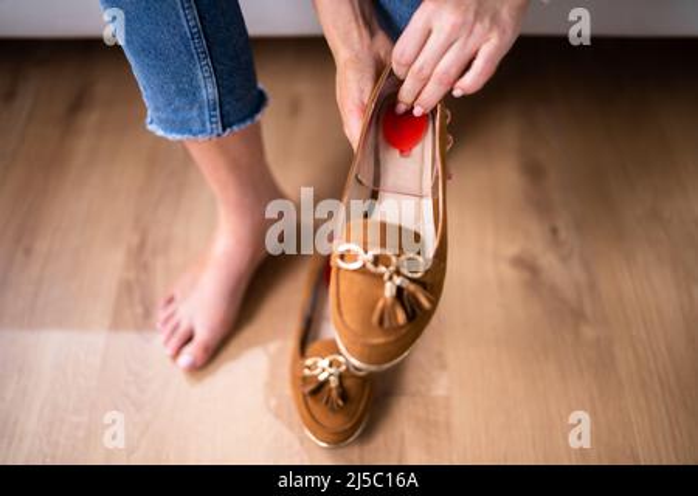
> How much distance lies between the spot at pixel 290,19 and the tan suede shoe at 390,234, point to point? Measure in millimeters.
277 millimeters.
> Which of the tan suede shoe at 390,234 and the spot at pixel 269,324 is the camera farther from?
The spot at pixel 269,324.
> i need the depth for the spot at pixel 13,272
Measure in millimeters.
863 millimeters.
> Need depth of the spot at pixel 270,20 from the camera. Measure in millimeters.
839 millimeters.
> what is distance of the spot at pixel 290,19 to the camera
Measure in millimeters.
837 millimeters.
